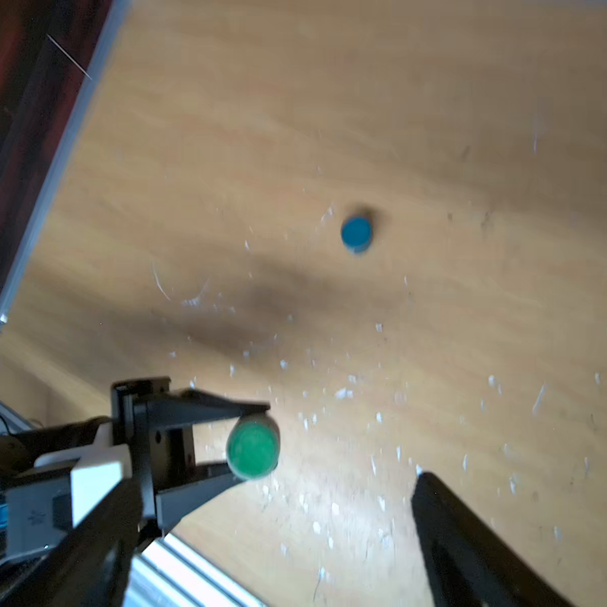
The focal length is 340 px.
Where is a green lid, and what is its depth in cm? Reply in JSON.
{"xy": [253, 439], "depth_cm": 20.5}
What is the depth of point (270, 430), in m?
0.21
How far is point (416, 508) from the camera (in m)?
0.10
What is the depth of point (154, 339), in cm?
47.0
